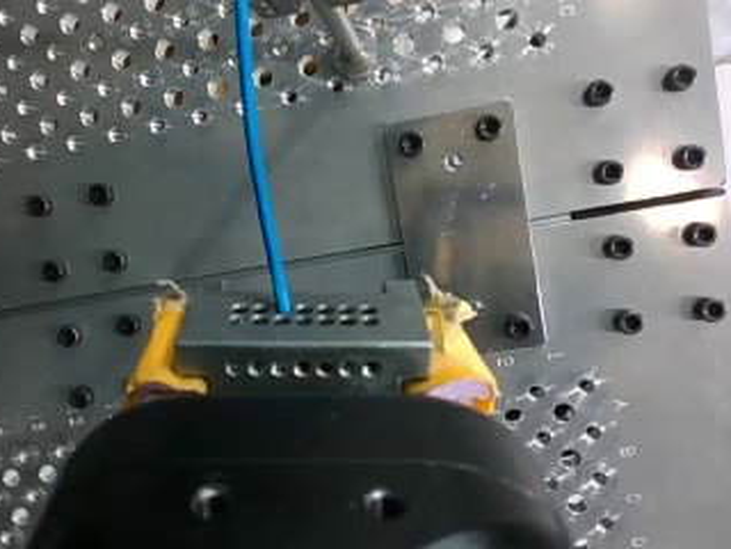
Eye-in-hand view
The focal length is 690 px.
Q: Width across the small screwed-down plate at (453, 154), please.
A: 5.2 cm
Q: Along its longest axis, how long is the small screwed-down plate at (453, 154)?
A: 10.2 cm
